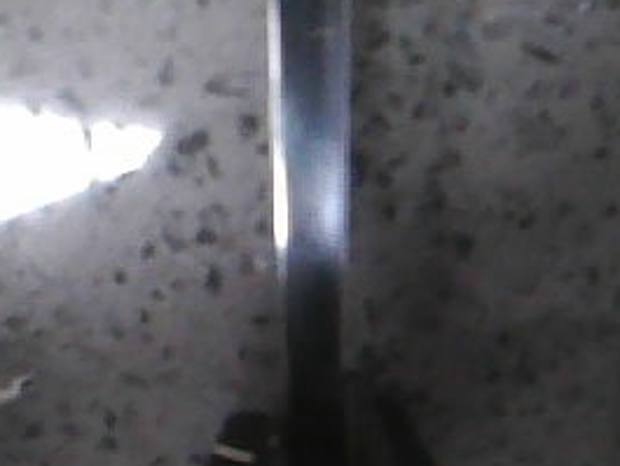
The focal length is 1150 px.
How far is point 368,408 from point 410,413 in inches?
0.50

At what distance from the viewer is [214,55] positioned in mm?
113

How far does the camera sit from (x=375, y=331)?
4.80 inches

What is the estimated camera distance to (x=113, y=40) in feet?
0.370

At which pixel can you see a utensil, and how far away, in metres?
(310, 1), 0.111 metres

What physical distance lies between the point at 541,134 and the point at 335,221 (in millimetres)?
23

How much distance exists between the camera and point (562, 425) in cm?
12.6

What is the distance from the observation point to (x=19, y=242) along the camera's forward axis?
0.118 m

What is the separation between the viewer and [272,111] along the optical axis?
115mm

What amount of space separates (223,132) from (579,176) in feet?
0.120

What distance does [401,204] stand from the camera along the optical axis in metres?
0.118

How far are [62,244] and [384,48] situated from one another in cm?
3.9

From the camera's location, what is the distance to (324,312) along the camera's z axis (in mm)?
119

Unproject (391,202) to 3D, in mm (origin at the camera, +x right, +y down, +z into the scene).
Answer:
(8, -3, 118)

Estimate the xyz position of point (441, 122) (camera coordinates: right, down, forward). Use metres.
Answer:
(0.013, -0.011, 0.116)
